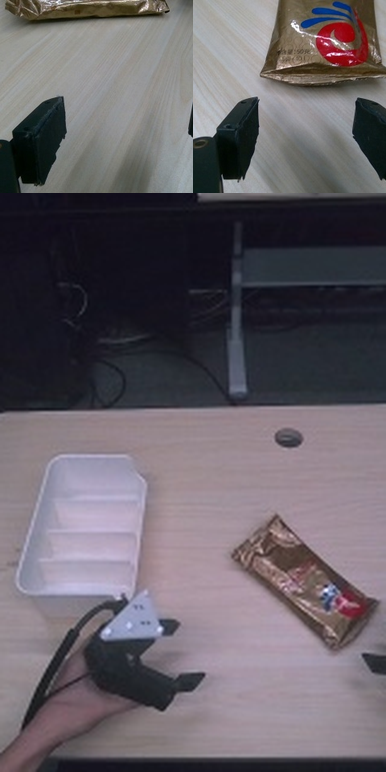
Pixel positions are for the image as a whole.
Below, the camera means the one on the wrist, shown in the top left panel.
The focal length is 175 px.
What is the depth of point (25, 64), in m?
0.17
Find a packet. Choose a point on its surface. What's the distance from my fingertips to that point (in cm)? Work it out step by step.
Where the fingertips would meet: at (127, 108), depth ~ 11.4 cm
Packet: at (87, 8), depth ~ 20.3 cm
Ahead = object depth - fingertip depth = 20.3 - 11.4 = 8.9 cm
Right of the fingertips ~ -3.9 cm
Down from the fingertips ~ -11.0 cm
Straight-line distance = sqrt(ahead**2 + right**2 + down**2) = sqrt(8.9**2 + (-3.9)**2 + (-11.0)**2) = 14.7 cm
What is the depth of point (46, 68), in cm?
16.7
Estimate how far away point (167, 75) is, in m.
0.18
